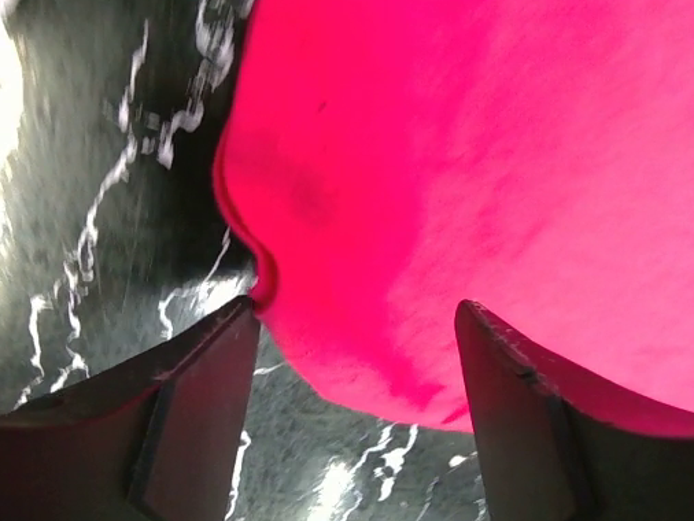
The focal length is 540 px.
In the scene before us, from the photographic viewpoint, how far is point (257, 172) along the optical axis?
0.15m

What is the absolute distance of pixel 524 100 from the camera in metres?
0.17

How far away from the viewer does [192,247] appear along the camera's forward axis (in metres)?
0.16

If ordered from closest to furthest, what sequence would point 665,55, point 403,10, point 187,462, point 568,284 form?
point 187,462
point 403,10
point 665,55
point 568,284

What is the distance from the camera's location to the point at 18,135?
134mm

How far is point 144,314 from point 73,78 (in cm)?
6.9

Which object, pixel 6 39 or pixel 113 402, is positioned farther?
pixel 6 39

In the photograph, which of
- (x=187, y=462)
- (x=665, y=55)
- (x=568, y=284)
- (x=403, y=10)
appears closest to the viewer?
(x=187, y=462)

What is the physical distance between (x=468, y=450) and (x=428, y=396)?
0.04m

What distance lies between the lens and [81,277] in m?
0.15

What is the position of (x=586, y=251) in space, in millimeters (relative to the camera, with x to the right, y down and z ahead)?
(92, -3, 202)

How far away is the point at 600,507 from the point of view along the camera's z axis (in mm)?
63

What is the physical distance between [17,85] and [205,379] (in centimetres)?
8.7

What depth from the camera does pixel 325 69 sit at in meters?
0.15

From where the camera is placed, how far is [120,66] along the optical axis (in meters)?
0.14

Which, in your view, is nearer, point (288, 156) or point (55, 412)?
point (55, 412)

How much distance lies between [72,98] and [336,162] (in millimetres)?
71

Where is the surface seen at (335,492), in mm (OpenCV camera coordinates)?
(-5, 93, 215)

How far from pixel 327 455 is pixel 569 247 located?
0.12 metres

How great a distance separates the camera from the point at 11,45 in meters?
0.13

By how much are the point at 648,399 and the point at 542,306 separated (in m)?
0.13

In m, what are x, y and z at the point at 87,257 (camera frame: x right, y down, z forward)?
(-0.072, -0.001, 0.151)

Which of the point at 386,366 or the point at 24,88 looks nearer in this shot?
the point at 24,88
